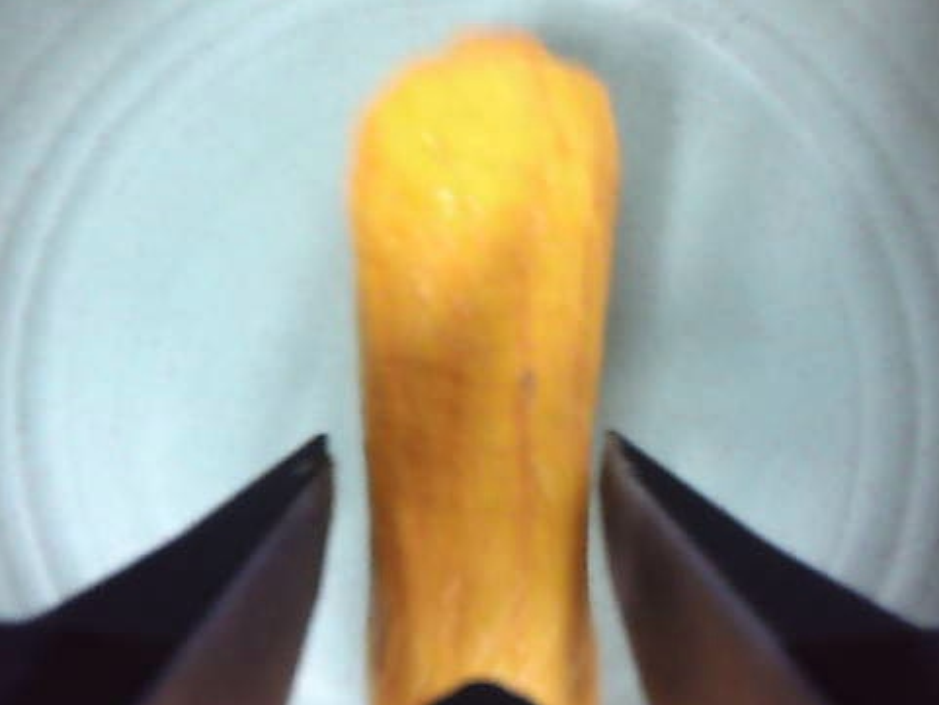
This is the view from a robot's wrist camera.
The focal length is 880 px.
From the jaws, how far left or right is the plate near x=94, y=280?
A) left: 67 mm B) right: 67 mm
A
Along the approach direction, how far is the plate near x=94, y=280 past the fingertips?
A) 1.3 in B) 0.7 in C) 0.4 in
A
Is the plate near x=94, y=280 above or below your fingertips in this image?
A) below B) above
B
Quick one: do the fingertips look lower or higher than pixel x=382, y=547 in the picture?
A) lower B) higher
B
